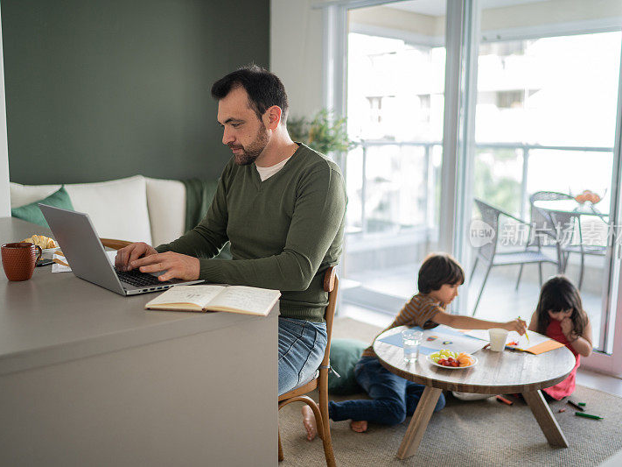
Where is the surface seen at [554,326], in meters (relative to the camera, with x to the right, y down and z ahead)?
(1.13, 0.43, 2.79)

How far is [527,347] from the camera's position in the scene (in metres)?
2.42

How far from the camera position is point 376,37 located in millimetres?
4030

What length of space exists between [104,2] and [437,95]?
213 cm

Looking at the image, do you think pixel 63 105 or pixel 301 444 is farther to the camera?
pixel 63 105

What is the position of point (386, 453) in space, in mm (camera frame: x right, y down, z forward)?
(284, 828, 2272)

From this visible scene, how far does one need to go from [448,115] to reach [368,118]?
693 mm

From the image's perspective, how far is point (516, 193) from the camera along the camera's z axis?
3.46m

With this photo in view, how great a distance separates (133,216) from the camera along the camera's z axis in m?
3.64

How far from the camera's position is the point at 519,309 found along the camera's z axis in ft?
11.7

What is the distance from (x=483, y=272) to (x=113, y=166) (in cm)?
241

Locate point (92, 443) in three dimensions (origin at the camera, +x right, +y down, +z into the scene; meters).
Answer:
(-0.40, 0.38, 1.10)

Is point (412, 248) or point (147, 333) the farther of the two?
point (412, 248)

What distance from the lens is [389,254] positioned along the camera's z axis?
428 centimetres

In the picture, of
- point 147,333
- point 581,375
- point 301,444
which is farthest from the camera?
point 581,375

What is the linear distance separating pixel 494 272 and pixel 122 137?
247 cm

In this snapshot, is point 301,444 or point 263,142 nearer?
point 263,142

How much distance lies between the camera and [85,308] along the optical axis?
125 centimetres

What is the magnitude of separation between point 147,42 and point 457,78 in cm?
200

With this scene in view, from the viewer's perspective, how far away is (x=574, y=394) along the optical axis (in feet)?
9.30

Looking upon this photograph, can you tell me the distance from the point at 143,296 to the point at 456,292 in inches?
65.3

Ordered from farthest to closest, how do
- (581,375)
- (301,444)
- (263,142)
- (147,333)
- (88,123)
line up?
(88,123) > (581,375) > (301,444) > (263,142) > (147,333)

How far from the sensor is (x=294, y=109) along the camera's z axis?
439 cm
